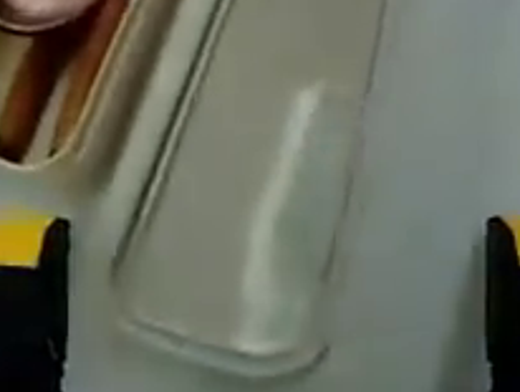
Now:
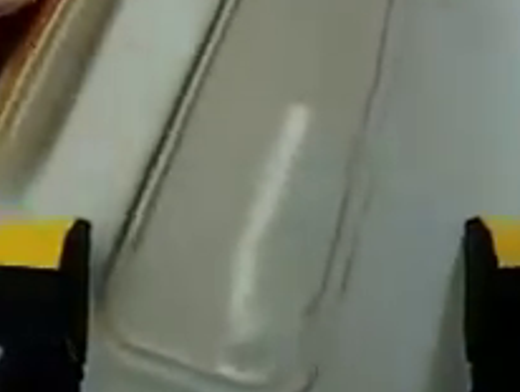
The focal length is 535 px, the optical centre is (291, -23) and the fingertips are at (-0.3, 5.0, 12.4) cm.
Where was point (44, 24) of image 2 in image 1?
[108, 33]
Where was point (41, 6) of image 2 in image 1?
[99, 13]
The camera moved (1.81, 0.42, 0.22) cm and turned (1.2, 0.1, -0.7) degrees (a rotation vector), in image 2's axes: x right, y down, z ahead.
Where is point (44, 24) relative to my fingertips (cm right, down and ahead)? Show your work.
In image 1: (108, 33)
Lens distortion: too large to triangulate
Estimated depth: about 14.8 cm
Right of the camera: about -7.4 cm
Down from the camera: about 1.4 cm
From the fingertips = (right, down, depth) - fingertips = (-7.4, 1.4, 14.8) - (-0.3, 5.0, 12.4) = (-7.1, -3.6, 2.4) cm
Is that point where the fingertips would close? no
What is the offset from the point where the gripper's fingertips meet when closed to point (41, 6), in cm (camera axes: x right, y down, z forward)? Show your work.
In image 1: (99, 13)
Lens distortion: too large to triangulate
Estimated depth: about 15.1 cm
Right of the camera: about -7.6 cm
Down from the camera: about 0.9 cm
From the fingertips = (right, down, depth) - fingertips = (-7.6, 0.9, 15.1) - (-0.3, 5.0, 12.4) = (-7.3, -4.1, 2.7) cm
Is that point where the fingertips would close? no
